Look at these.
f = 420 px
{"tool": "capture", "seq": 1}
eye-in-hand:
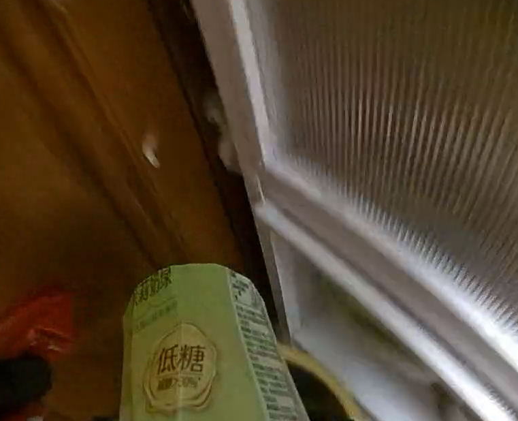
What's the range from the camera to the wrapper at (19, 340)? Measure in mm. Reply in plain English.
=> Estimated at 138 mm.
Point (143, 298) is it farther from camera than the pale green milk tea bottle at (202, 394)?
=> yes
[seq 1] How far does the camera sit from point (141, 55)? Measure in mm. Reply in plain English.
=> Estimated at 247 mm.
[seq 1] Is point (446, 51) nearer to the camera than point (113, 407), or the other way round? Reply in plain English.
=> Point (446, 51) is closer.
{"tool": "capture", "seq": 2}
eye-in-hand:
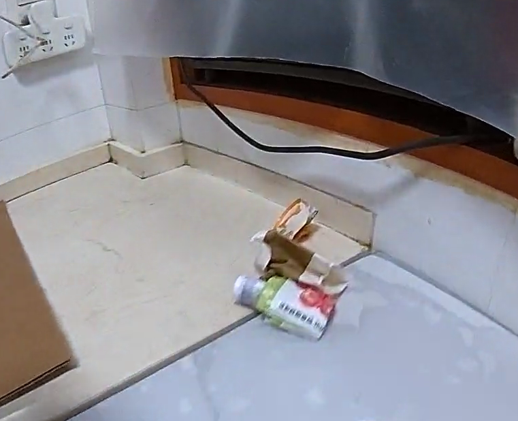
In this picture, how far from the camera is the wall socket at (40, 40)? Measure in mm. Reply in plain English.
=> The camera is 617 mm from the wall socket at (40, 40).
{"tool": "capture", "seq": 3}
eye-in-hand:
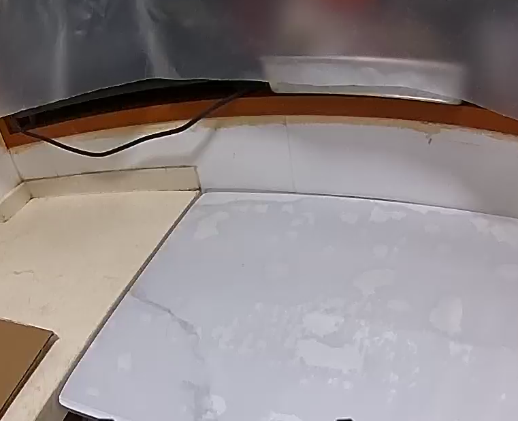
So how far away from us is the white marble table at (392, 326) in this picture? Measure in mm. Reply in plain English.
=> Estimated at 373 mm.
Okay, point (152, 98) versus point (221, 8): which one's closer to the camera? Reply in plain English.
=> Point (221, 8) sits closer.
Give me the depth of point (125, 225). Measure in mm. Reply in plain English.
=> Roughly 603 mm from the viewpoint.
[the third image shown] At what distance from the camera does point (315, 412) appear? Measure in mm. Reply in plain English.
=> Roughly 303 mm from the viewpoint.
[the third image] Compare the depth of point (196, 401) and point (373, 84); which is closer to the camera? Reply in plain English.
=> Pretty sure it's point (196, 401).
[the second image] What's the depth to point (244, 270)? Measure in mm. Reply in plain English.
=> Approximately 426 mm.
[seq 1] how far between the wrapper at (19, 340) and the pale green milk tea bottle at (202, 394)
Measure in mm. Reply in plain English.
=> The distance is about 90 mm.
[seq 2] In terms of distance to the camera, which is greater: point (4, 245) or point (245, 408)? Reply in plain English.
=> Point (4, 245) is deeper.
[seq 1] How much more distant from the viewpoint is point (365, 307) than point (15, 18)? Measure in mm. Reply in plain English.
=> Just about 84 mm.
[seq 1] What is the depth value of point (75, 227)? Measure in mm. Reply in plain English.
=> Point (75, 227) sits about 287 mm away.
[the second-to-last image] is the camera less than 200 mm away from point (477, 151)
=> no
